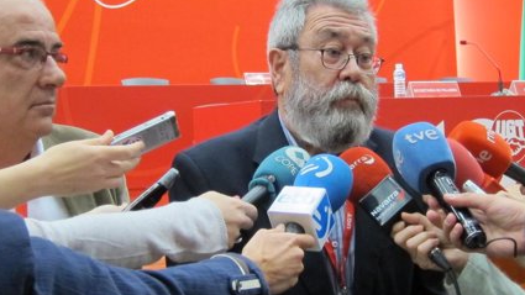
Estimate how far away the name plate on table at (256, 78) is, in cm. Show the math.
Edge pixels: (243, 78), (270, 78)
True size ≈ 16.5 cm
Apparent size = 270 - 243 = 27 px
Focal length ≈ 760 px
Distance = focal length × true size / apparent size = 760 × 16.5 / 27 = 464.4 cm
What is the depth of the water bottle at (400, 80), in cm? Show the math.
Edge pixels: (398, 62), (400, 97)
True size ≈ 20.7 cm
Apparent size = √((400 - 398)² + (97 - 62)²) = 35 px
Distance = focal length × true size / apparent size = 760 × 20.7 / 35 = 449.5 cm
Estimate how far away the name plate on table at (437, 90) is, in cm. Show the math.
Edge pixels: (408, 89), (460, 89)
True size ≈ 29.4 cm
Apparent size = 460 - 408 = 52 px
Distance = focal length × true size / apparent size = 760 × 29.4 / 52 = 429.7 cm
